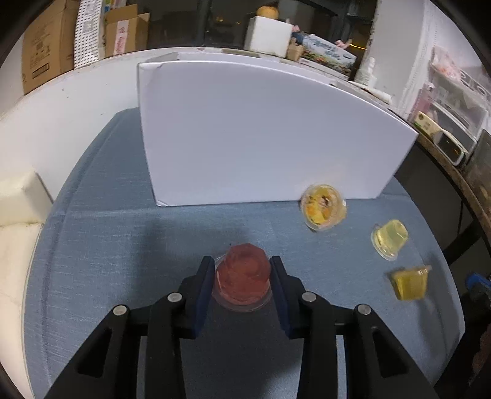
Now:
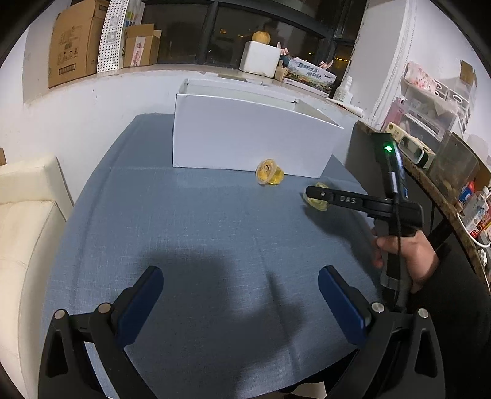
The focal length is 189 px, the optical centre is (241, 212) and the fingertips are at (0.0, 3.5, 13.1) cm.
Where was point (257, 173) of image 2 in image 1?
[305, 208]
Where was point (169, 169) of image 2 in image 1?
[151, 214]
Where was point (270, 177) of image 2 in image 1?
[331, 220]
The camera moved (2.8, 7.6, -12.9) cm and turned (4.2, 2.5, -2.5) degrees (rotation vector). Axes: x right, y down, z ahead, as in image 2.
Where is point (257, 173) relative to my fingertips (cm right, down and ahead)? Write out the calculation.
Match in image 1: (305, 208)
Lens distortion: small
Corrected for the turn = (305, 208) rotated by (-4.2, -2.5, 2.5) degrees = (296, 224)
Disparity in y = 224 − 173 = 51 px
Pixels from centre = 224 − 212 = 12 px
Depth = (focal length × move down − pixels from centre × move ahead) / disparity = (189 × 7.6 − 12 × (-12.9)) / 51 = (1436.4 − (-154.8)) / 51 = 1591.2 / 51 = 31.2 cm
Right of the camera = (x − centre x) × depth / focal length = (257 − 241) × 31.2 / 189 = 2.6 cm
Down from the camera = (y − centre y) × depth / focal length = (173 − 212) × 31.2 / 189 = -6.4 cm
From the fingertips = (right, down, depth) − fingertips = (2.6, -6.4, 31.2) − (0.0, 3.5, 13.1) = (2.6, -9.9, 18.1) cm
Between the fingers? no
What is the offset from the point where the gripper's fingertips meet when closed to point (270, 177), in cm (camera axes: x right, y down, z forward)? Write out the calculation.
Match in image 1: (331, 220)
Lens distortion: small
Corrected for the turn = (331, 220) rotated by (-4.2, -2.5, 2.5) degrees = (321, 237)
Disparity in y = 237 − 177 = 60 px
Pixels from centre = 237 − 212 = 25 px
Depth = (focal length × move down − pixels from centre × move ahead) / disparity = (189 × 7.6 − 25 × (-12.9)) / 60 = (1436.4 − (-322.5)) / 60 = 1758.9 / 60 = 29.3 cm
Right of the camera = (x − centre x) × depth / focal length = (270 − 241) × 29.3 / 189 = 4.5 cm
Down from the camera = (y − centre y) × depth / focal length = (177 − 212) × 29.3 / 189 = -5.4 cm
From the fingertips = (right, down, depth) − fingertips = (4.5, -5.4, 29.3) − (0.0, 3.5, 13.1) = (4.5, -8.9, 16.2) cm
Between the fingers? no
